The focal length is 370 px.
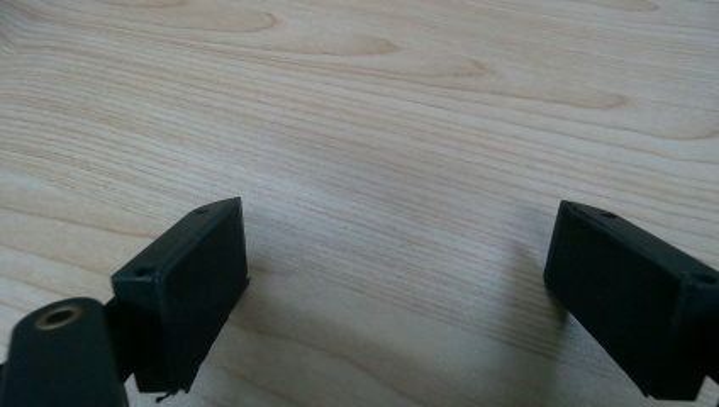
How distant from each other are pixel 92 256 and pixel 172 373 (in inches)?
2.38

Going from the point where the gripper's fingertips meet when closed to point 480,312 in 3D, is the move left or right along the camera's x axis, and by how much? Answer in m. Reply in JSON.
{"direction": "right", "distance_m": 0.023}

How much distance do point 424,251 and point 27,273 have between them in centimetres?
10.9

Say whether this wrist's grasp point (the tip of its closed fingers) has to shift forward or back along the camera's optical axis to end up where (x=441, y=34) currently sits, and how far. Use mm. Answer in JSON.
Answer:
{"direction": "forward", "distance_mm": 32}

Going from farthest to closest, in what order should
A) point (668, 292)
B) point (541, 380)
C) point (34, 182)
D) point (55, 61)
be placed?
point (55, 61)
point (34, 182)
point (541, 380)
point (668, 292)

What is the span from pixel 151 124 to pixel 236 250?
0.069m

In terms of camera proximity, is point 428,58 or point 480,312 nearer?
point 480,312

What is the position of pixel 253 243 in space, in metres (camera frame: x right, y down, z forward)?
(-0.030, 0.011, 0.105)

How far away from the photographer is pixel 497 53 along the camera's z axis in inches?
5.47

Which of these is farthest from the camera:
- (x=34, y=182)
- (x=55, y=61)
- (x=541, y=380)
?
(x=55, y=61)

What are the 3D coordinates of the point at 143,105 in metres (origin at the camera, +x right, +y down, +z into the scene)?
(-0.075, -0.034, 0.128)

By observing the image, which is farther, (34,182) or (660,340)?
(34,182)

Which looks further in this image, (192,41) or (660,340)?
(192,41)

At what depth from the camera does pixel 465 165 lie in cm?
11.6

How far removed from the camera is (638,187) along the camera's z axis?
0.112 metres

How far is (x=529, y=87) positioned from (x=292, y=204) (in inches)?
3.68

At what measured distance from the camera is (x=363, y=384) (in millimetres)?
87

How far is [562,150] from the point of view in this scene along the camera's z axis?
0.389ft

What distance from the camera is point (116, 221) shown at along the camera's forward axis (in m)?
0.108

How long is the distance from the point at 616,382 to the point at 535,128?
0.251 ft

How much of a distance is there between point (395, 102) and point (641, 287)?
0.292 feet

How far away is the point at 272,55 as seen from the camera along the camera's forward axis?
14.0 centimetres

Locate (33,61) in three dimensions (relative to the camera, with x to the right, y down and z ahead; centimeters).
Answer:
(-12.3, -5.4, 13.9)

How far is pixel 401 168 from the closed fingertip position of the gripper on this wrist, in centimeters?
1.8

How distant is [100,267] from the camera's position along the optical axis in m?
0.101

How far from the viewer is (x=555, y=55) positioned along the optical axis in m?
0.138

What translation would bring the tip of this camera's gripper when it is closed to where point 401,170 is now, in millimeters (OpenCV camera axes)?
(4, -17, 3)
